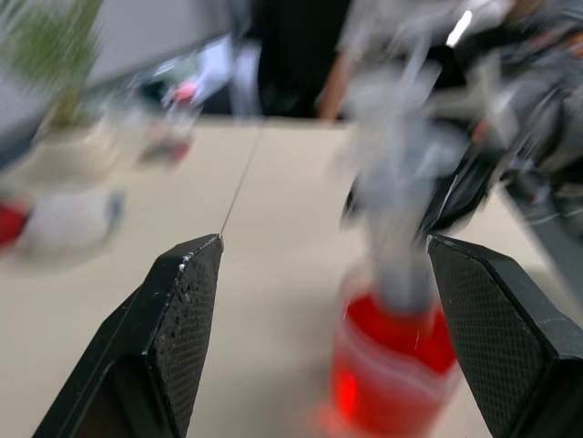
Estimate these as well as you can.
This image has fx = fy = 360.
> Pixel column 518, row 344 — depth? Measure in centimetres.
6.3
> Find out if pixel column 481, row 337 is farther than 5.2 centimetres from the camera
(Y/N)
Y
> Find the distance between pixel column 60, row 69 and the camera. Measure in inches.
17.1
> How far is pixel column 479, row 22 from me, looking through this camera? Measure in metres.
0.179
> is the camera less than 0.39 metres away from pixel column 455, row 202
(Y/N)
Y
